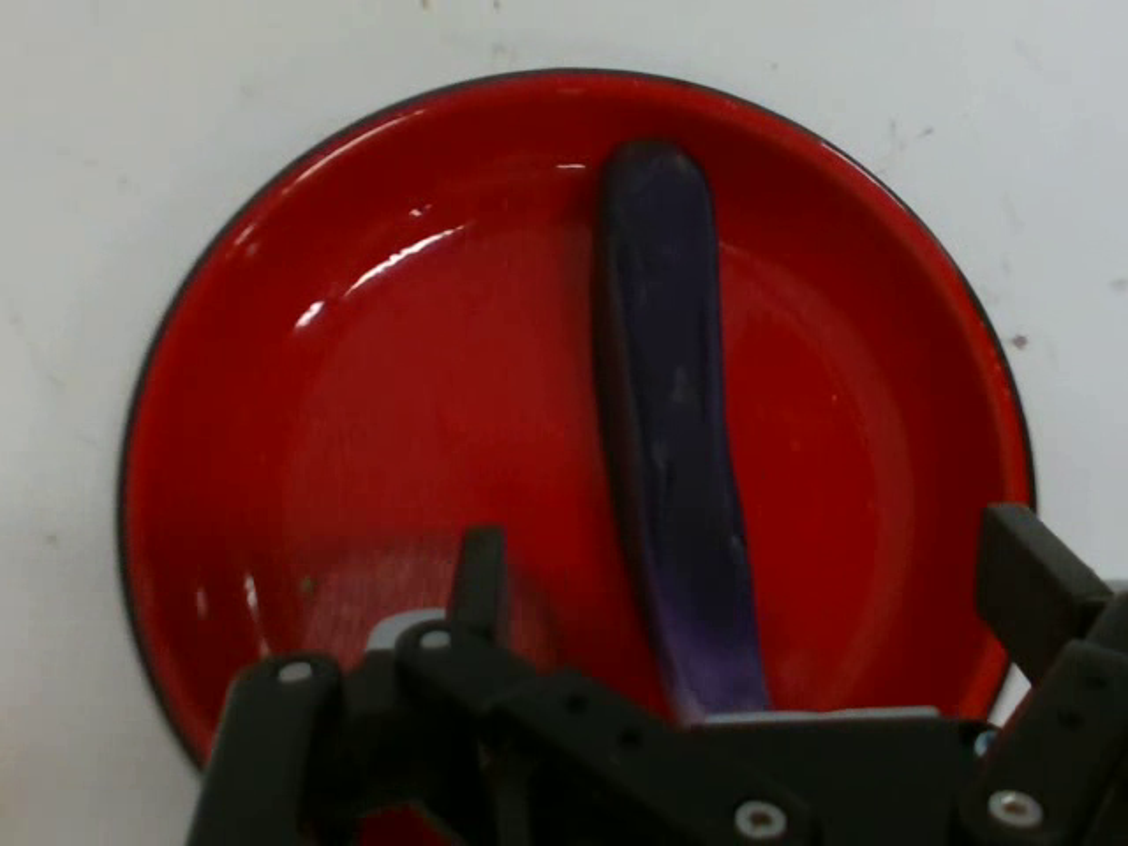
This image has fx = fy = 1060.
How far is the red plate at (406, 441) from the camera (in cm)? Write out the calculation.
True size ≈ 23.6 cm
Opposite edges: (130, 433), (1010, 379)
Size in the image = √((1010 − 130)² + (433 − 379)²) = 882 px
Depth = focal length × true size ÷ size in the image = 1060 × 23.6 ÷ 882 = 28.4 cm
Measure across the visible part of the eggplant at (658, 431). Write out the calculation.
True size ≈ 3.6 cm
Opposite edges: (604, 438), (726, 424)
Size in the image = √((726 − 604)² + (438 − 424)²) = 123 px
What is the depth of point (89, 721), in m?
0.289
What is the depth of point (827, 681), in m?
0.290
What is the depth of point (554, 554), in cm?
30.1
